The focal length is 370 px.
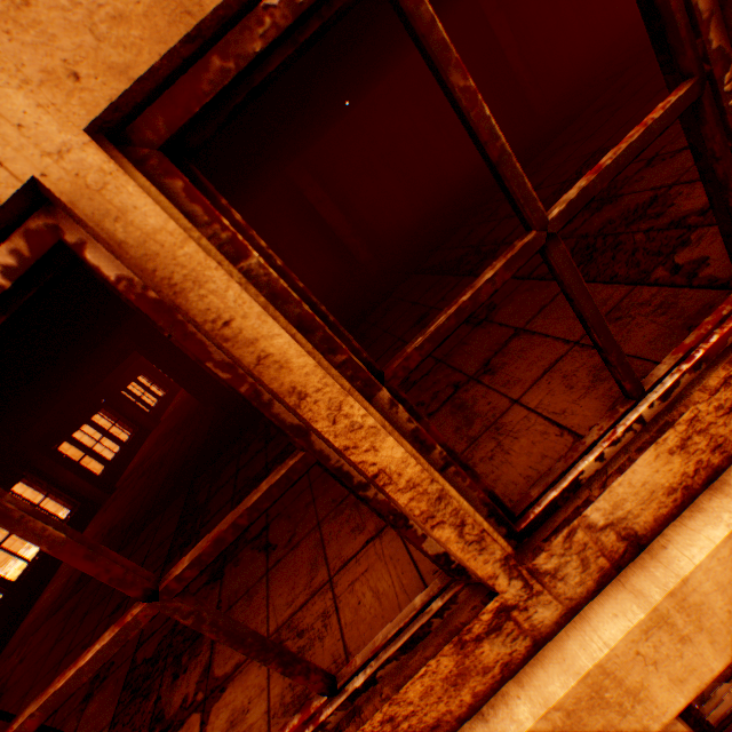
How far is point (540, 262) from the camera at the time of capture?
11.4 feet

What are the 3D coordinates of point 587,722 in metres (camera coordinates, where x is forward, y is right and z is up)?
(1.30, 0.79, -1.27)

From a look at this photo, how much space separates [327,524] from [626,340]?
7.77ft

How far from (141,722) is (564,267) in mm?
3908

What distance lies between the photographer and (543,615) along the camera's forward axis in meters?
1.29

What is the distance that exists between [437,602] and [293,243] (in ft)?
25.1

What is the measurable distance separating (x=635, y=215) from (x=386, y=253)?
5.84m

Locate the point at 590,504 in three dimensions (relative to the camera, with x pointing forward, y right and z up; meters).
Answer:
(1.21, 0.74, -0.46)

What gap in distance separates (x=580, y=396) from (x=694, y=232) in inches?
56.5

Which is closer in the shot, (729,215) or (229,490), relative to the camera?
(729,215)

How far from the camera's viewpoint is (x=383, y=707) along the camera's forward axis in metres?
1.20

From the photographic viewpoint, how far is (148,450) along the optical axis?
475 inches

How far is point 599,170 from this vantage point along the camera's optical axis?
100 cm

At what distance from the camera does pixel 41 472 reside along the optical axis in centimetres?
977

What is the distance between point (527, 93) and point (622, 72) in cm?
202

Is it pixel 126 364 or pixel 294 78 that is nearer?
pixel 294 78

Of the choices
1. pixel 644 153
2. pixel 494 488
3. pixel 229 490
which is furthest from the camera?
pixel 229 490

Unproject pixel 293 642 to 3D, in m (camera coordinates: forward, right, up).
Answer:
(2.21, -0.44, -1.67)

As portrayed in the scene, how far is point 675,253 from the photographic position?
2383 millimetres

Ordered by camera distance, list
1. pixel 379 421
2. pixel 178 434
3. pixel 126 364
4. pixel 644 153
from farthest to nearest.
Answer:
pixel 126 364
pixel 178 434
pixel 644 153
pixel 379 421

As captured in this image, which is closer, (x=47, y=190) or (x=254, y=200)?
(x=47, y=190)

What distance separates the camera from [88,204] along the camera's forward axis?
0.66 metres

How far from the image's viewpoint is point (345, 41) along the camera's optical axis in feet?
11.9
